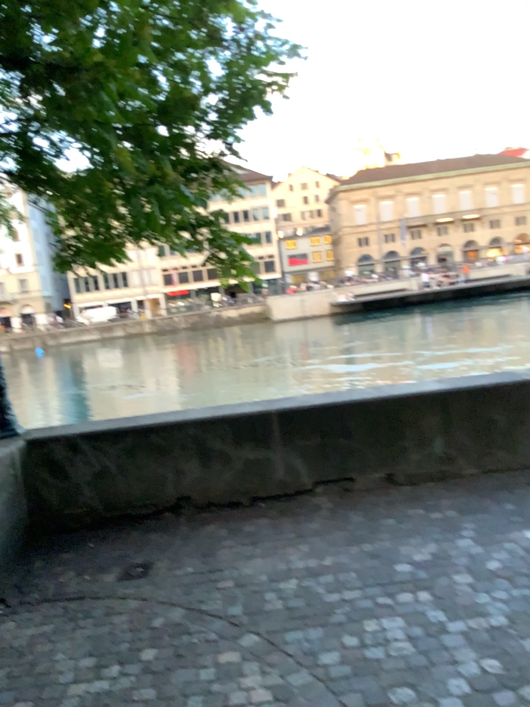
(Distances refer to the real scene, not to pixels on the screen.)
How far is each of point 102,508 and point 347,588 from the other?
227cm

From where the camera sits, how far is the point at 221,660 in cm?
259

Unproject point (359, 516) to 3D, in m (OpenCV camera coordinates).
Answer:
(0.65, 1.17, 4.01)

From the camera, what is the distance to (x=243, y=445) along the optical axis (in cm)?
444

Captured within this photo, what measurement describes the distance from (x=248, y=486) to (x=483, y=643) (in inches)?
90.6

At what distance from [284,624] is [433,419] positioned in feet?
6.91

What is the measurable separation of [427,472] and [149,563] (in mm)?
2132

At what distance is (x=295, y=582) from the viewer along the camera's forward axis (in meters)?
3.19

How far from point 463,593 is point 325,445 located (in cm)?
172

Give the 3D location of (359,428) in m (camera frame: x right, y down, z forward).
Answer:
(0.72, 0.62, 4.39)

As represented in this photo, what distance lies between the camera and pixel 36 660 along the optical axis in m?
2.81

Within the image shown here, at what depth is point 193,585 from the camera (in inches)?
132

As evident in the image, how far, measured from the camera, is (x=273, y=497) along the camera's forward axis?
14.7 ft

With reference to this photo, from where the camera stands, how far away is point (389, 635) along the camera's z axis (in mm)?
2578

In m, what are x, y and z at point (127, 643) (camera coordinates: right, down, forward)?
(-0.67, 1.45, 2.84)

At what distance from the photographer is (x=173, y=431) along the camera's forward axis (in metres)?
4.45

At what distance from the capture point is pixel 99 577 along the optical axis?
12.1 ft
